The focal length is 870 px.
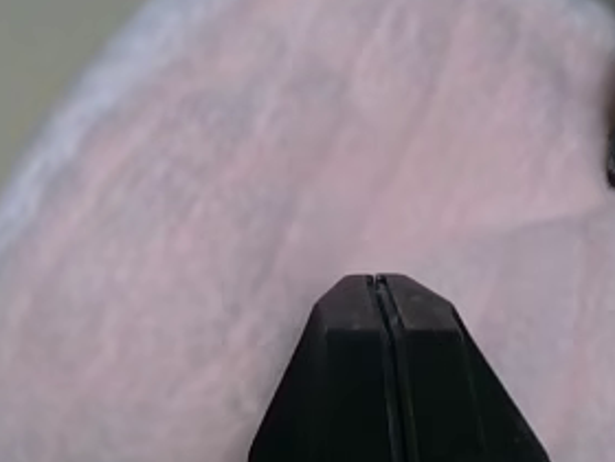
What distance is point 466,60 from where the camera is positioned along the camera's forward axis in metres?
0.173

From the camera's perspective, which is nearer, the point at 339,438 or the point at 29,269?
the point at 339,438

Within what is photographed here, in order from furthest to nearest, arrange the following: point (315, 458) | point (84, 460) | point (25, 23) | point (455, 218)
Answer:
point (25, 23), point (455, 218), point (84, 460), point (315, 458)

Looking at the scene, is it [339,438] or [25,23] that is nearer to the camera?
[339,438]

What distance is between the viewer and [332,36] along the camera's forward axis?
164 millimetres

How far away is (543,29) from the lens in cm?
18.4

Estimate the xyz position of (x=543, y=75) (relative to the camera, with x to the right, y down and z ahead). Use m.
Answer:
(0.048, -0.032, 0.178)

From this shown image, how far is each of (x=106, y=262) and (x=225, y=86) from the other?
40mm

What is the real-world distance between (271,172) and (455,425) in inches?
2.89

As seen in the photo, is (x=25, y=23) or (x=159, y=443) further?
(x=25, y=23)

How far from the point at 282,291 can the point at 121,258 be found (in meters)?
0.025

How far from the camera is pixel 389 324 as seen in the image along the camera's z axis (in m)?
0.098

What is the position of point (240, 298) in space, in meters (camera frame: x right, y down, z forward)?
(-0.010, 0.010, 0.133)

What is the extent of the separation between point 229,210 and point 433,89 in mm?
51

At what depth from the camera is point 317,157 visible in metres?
0.152

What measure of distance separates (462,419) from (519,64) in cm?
11.1

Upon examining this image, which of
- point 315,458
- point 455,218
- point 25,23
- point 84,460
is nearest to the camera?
point 315,458

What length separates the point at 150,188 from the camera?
140 millimetres

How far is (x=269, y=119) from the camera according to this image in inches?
6.00

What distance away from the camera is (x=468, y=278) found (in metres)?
0.148

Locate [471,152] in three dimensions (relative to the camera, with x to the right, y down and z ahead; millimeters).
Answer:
(31, -15, 164)

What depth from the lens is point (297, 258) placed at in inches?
5.51
